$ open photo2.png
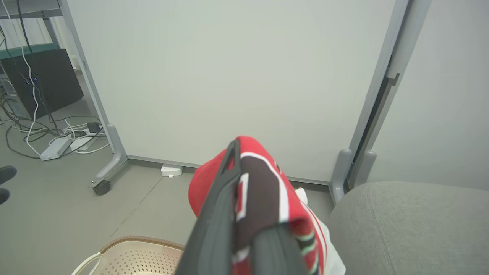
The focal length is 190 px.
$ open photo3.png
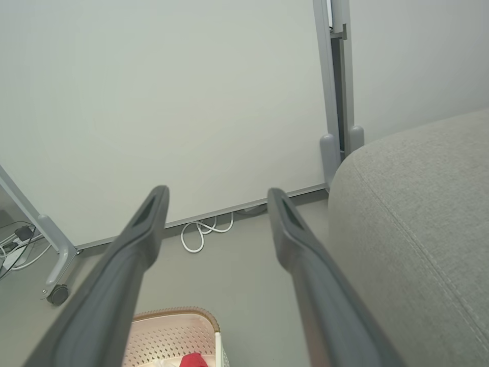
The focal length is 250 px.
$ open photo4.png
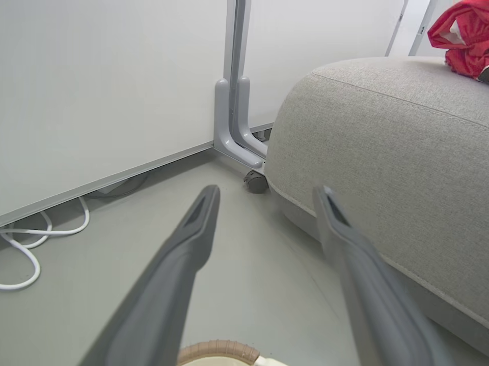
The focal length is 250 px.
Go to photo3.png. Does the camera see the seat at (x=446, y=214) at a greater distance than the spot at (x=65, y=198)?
no
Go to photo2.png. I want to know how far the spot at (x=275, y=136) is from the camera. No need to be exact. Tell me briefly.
Its depth is about 67 centimetres.
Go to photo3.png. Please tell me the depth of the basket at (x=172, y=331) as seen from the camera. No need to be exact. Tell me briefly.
About 49 centimetres from the camera.
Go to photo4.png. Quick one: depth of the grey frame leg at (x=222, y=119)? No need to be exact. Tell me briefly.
It's 66 centimetres away.
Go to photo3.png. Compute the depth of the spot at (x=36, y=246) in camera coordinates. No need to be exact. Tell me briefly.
The camera is 107 centimetres from the spot at (x=36, y=246).
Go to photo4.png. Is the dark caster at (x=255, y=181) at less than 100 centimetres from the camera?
yes
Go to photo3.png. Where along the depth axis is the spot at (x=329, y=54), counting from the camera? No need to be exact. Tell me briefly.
61 centimetres, roughly.
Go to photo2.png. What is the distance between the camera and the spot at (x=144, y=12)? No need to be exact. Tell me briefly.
I'd estimate 54 centimetres.
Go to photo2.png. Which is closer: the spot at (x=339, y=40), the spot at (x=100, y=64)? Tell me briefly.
That's the spot at (x=339, y=40).
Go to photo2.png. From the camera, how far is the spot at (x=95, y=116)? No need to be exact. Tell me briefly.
Approximately 141 centimetres.
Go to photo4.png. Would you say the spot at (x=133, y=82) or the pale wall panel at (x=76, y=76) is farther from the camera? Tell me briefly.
The spot at (x=133, y=82) sits farther back.
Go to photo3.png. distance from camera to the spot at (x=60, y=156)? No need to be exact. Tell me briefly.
It's roughly 67 centimetres from the lens.
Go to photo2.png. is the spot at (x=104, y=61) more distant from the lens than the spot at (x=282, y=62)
yes
